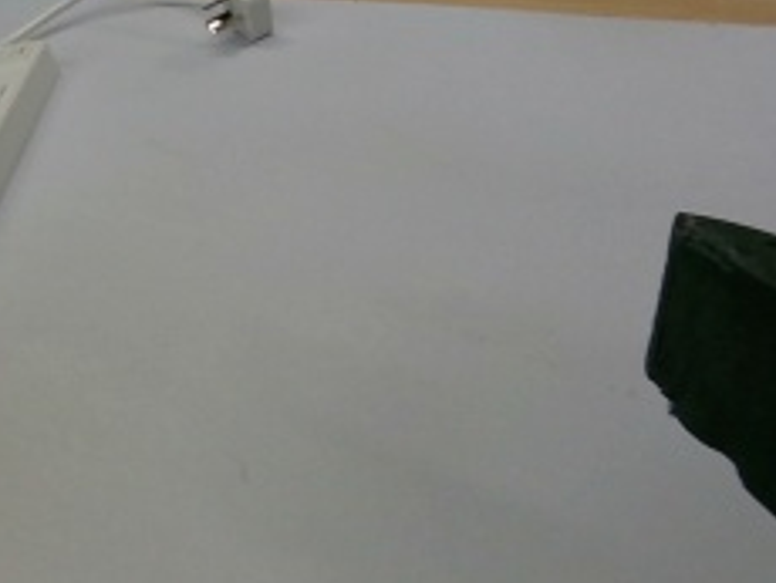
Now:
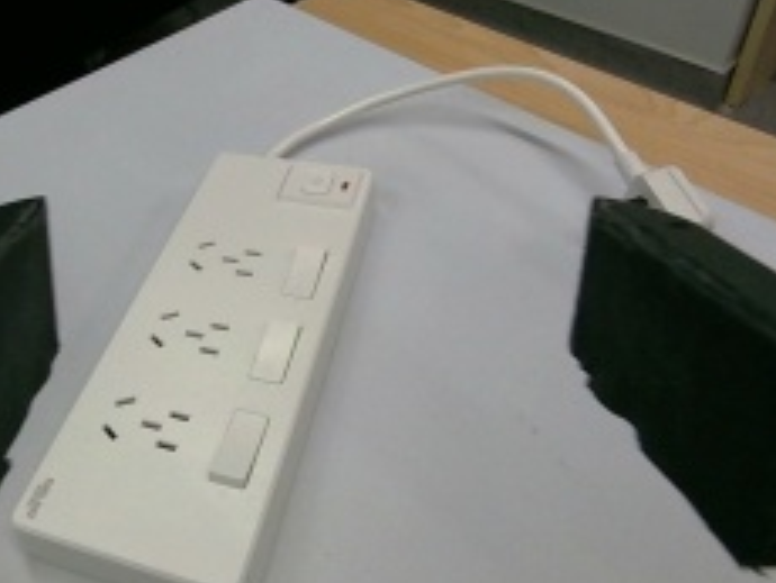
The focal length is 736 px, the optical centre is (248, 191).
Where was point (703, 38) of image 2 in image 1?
out of view
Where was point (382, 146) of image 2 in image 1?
[70, 38]
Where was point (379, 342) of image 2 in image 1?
[58, 136]
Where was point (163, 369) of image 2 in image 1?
out of view
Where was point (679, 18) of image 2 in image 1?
out of view
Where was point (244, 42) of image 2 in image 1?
out of view
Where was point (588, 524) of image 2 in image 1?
[190, 175]
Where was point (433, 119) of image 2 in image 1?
[109, 13]
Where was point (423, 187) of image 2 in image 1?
[97, 50]
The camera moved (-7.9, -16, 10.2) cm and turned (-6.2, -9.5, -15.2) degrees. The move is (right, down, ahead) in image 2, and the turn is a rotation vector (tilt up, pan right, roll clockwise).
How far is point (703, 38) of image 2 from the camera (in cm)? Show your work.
Match in image 1: out of view, so can't triangulate
Depth ≈ 133.6 cm
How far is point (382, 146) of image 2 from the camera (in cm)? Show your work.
Match in image 1: (70, 38)
Lens distortion: small
With the camera's turn undone = (70, 38) rotated by (6.2, 9.5, 15.2) degrees = (247, -69)
Shift in y = -69 - 146 = -215 px
Pixels from centre = -69 - 191 = -260 px
Depth = (focal length · move down - pixels from centre · move ahead) / shift = (736 · (-16) - (-260) · 10.2) / (-215) = (-11776 - (-2652)) / (-215) = -9124 / (-215) = 42.4 cm
